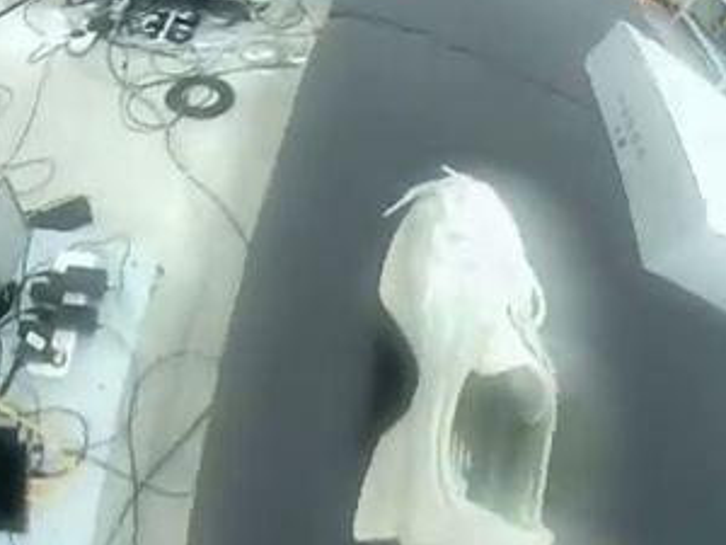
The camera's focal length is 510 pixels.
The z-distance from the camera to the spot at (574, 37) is 73.5 cm.
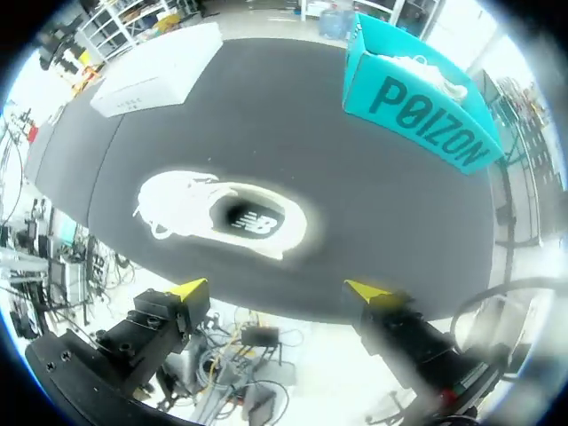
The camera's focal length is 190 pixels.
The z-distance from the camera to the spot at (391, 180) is 30.8 cm.
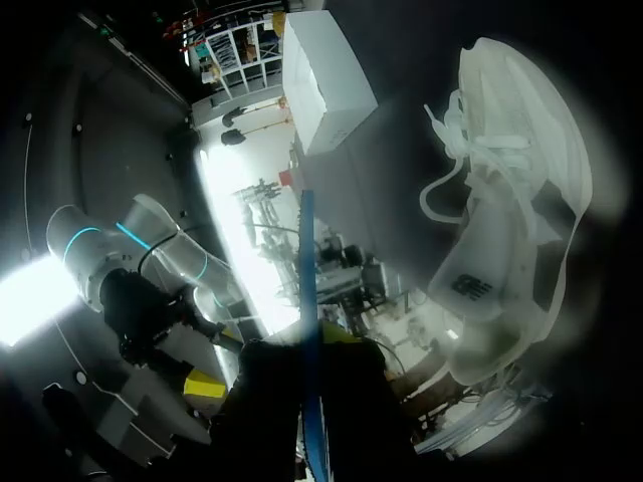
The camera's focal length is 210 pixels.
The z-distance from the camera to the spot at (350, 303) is 226.1 cm.
